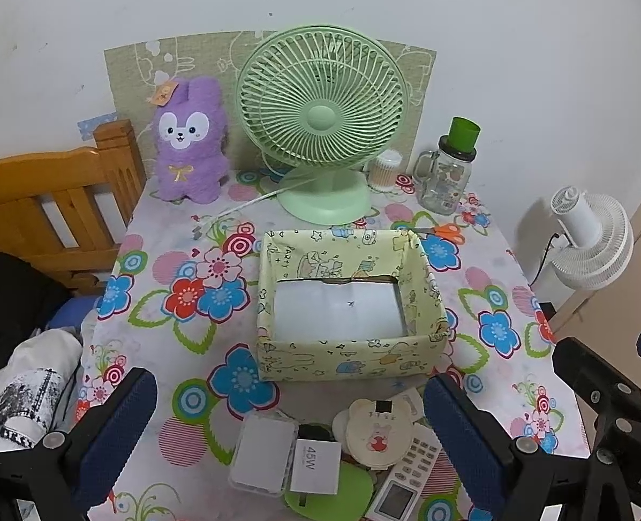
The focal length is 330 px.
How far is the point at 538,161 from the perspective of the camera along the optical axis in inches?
28.12

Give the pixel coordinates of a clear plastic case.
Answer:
(264, 455)

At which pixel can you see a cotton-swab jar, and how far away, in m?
(385, 172), 0.609 m

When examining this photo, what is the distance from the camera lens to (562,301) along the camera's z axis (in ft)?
4.319

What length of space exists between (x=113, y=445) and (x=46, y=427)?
0.551 meters

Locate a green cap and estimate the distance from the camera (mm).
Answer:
(464, 136), 498 mm

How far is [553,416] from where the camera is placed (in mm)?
353

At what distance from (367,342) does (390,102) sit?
0.937 feet

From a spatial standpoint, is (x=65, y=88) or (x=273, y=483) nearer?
(x=273, y=483)

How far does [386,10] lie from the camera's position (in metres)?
0.441

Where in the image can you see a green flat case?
(334, 493)

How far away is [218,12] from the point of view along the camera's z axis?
1.338 ft

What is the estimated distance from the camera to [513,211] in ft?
2.763

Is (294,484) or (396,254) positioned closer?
(294,484)

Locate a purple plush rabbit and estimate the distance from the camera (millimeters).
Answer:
(190,140), 490 millimeters

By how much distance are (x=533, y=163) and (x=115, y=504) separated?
42.01 inches

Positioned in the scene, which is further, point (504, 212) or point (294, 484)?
point (504, 212)

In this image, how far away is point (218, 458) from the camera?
295mm

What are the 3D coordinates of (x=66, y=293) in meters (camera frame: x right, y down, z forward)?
(-0.723, 0.085, 0.731)

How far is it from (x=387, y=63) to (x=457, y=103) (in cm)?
34.3

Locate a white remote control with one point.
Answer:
[409, 477]

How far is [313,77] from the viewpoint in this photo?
13.15 inches

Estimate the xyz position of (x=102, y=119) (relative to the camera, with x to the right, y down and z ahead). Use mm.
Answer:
(-416, -284, 494)
